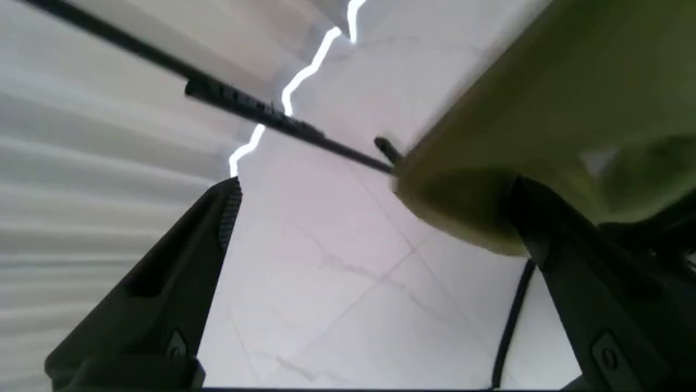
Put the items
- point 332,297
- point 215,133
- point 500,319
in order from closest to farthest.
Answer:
point 500,319
point 332,297
point 215,133

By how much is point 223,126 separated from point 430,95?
80.7 cm

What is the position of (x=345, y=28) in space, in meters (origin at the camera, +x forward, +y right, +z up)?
(1.292, -0.007, 0.614)

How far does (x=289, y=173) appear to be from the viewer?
4.558 ft

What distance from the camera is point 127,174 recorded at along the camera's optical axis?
1.273 m

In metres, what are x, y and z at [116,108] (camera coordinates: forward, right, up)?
(1.122, -0.744, 0.282)

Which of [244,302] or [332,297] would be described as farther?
[244,302]

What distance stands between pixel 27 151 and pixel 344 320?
1091 mm

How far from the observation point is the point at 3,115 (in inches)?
37.41

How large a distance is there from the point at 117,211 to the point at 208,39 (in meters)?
0.759

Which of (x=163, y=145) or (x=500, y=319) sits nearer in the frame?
(x=500, y=319)

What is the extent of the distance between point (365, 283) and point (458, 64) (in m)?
0.736

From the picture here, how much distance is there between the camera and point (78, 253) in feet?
4.598

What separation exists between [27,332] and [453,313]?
1.867 m

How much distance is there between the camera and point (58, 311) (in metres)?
1.589

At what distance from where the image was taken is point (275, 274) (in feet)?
4.472

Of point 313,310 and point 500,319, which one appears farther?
point 313,310

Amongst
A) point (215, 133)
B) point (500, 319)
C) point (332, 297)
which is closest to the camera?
point (500, 319)

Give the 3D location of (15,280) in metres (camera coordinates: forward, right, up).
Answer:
(1.333, -1.272, -0.324)

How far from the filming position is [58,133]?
3.461 ft

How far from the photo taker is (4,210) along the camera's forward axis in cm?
112.1

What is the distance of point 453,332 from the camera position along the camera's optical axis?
94.6 centimetres

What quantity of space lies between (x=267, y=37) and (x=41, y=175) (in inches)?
33.62
